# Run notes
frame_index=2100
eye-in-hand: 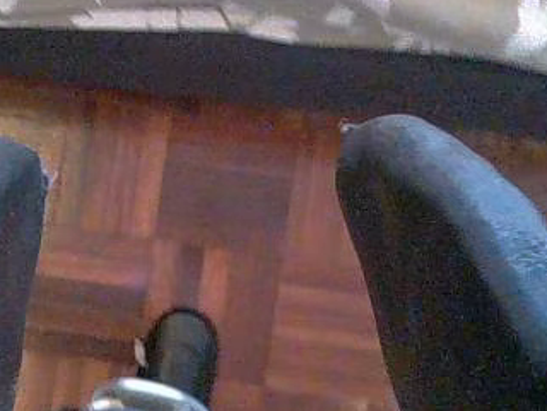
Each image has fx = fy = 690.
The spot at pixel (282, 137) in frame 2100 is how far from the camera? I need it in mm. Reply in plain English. 701 mm.
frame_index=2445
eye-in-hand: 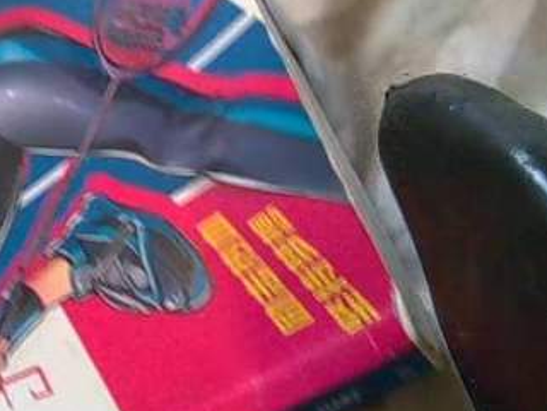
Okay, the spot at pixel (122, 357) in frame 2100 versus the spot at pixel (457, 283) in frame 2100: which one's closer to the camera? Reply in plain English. Closer: the spot at pixel (457, 283) in frame 2100
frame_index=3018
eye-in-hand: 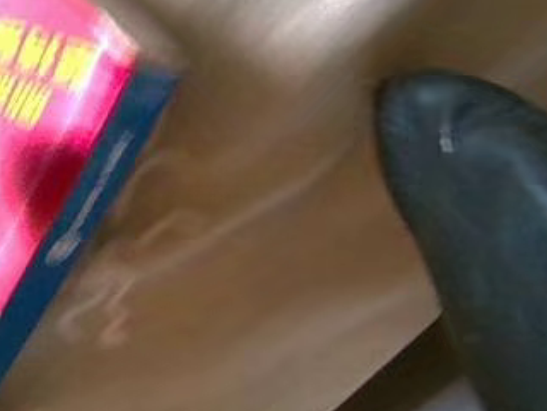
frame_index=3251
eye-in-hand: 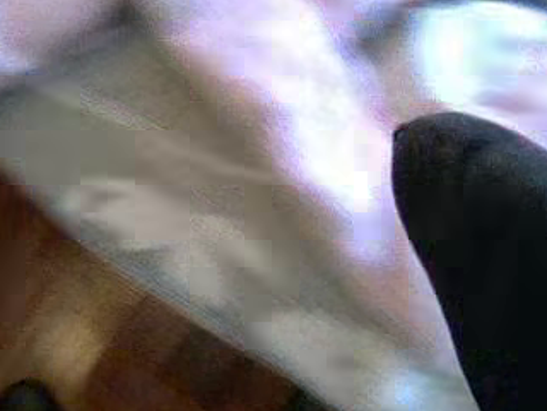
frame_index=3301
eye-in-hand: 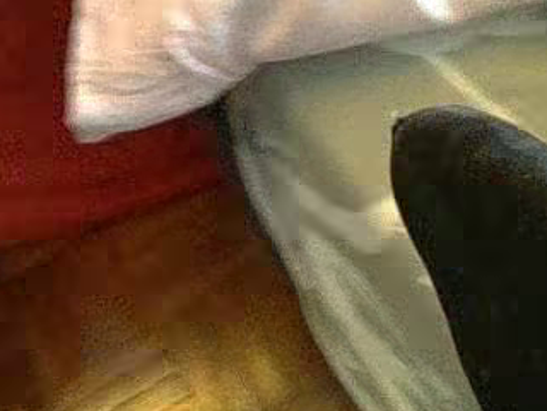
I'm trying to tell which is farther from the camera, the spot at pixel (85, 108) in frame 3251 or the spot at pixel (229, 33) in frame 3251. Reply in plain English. The spot at pixel (85, 108) in frame 3251 is farther.
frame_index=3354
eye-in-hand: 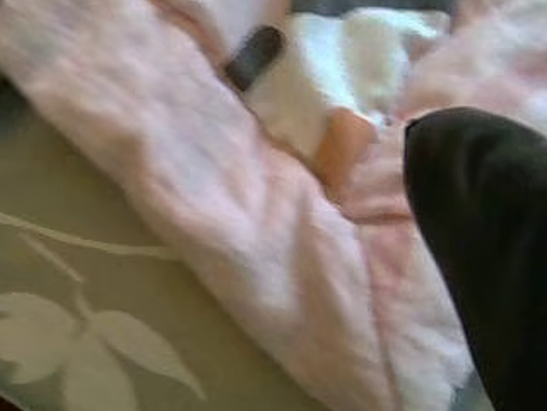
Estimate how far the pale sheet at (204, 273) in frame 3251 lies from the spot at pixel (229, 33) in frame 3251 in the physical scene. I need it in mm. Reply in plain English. Around 96 mm.
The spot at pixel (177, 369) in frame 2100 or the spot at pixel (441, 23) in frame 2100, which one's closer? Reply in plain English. Looks like the spot at pixel (441, 23) in frame 2100.
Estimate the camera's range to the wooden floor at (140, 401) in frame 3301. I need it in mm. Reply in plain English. Depth: 632 mm.
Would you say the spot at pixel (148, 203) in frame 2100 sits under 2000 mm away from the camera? Yep
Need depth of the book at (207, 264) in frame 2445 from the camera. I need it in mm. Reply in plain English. 121 mm or so.
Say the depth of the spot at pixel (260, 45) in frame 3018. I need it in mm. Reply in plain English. Roughly 96 mm.
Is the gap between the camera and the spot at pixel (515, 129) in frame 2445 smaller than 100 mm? Yep
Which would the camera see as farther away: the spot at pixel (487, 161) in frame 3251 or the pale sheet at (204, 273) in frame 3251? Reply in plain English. The pale sheet at (204, 273) in frame 3251, by depth.
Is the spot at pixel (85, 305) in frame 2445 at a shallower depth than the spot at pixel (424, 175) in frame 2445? Nope
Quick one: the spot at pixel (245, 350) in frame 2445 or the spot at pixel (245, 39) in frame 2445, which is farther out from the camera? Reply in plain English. The spot at pixel (245, 39) in frame 2445 is the more distant one.
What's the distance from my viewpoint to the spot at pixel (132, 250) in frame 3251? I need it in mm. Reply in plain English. 279 mm.
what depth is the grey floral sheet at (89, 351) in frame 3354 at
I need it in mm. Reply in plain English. The depth is 209 mm.
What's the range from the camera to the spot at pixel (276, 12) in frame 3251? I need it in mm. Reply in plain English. Roughly 219 mm.
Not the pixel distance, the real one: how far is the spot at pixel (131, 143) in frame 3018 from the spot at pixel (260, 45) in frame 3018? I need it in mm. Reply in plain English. approx 23 mm
